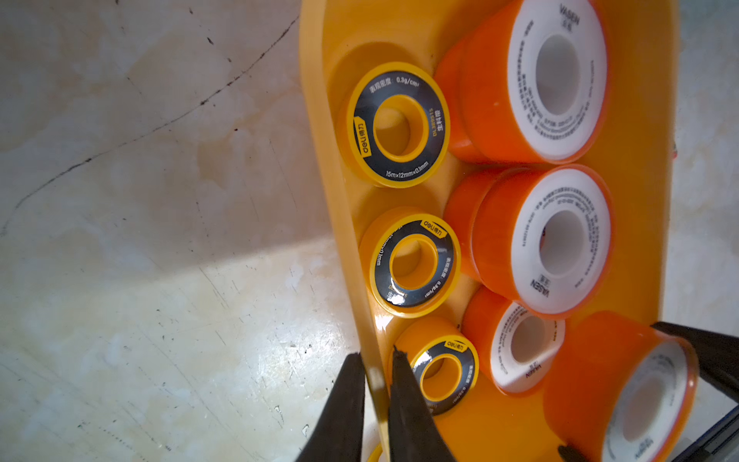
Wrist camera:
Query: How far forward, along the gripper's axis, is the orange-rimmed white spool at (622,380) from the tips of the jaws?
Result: I'd say 0.4 inches.
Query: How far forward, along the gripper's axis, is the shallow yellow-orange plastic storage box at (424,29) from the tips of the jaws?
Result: I'd say 3.7 inches.
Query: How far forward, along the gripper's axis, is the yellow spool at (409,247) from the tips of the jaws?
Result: I'd say 2.5 inches.
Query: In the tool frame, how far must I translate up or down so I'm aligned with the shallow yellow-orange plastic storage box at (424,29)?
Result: It's 4.4 inches up in the gripper's frame.
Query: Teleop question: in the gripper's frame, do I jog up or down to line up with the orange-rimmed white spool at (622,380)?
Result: You'd move down.
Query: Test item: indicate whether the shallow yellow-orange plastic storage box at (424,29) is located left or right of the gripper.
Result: Easy: right.
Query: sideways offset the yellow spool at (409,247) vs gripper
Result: It's 0.8 inches to the right.
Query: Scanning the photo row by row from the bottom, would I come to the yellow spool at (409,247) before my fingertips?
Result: No.
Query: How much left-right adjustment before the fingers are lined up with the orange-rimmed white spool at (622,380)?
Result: About 4.4 inches to the right, I think.
